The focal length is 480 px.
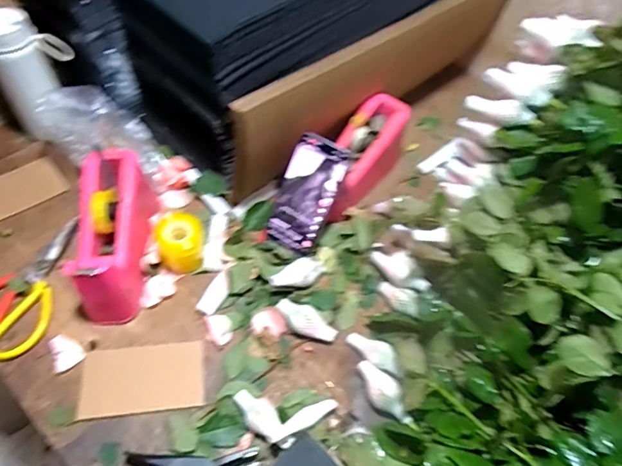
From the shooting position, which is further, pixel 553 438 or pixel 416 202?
pixel 416 202

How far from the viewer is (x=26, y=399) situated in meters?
0.549

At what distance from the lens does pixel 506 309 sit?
0.542 m

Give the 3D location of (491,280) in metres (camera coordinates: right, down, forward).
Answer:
(0.211, 0.055, 0.557)

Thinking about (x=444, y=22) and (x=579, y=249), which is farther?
(x=444, y=22)

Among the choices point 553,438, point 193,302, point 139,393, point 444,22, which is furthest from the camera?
point 444,22

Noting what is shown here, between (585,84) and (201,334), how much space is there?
583 millimetres

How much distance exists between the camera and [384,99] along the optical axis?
737 millimetres

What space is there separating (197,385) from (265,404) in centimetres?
8.9

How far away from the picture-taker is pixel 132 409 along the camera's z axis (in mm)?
557

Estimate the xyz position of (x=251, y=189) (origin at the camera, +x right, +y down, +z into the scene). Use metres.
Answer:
(-0.087, -0.064, 0.701)

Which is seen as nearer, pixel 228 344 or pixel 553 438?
pixel 553 438

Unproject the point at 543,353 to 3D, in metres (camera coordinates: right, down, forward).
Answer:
(0.279, 0.144, 0.572)

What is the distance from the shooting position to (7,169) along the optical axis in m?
0.736

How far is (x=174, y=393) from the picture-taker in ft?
1.878

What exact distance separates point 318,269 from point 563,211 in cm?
33.3

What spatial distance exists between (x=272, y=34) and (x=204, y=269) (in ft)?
1.051

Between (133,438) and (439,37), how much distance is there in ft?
2.389

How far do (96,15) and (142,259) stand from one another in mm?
341

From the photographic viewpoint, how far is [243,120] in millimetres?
560

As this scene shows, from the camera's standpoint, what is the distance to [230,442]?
0.539m

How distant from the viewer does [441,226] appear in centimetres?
64.0

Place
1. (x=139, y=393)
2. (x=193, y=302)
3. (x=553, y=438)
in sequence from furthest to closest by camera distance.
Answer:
1. (x=193, y=302)
2. (x=139, y=393)
3. (x=553, y=438)
